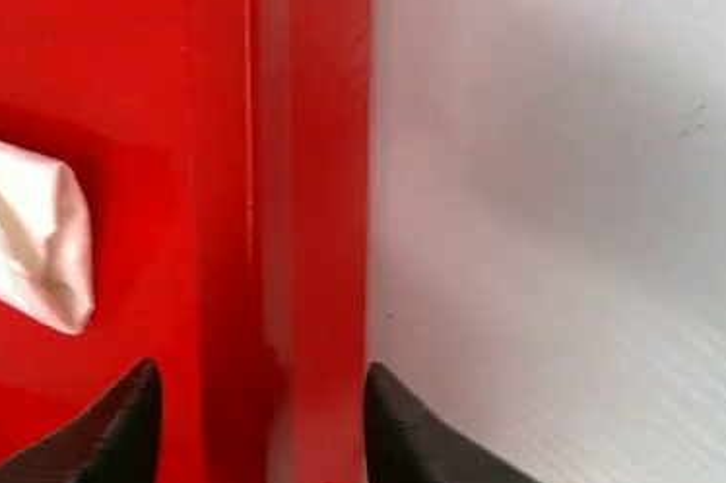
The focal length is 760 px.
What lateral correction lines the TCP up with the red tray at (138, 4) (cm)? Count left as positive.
3.8
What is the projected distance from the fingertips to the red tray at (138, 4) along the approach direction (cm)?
12.4
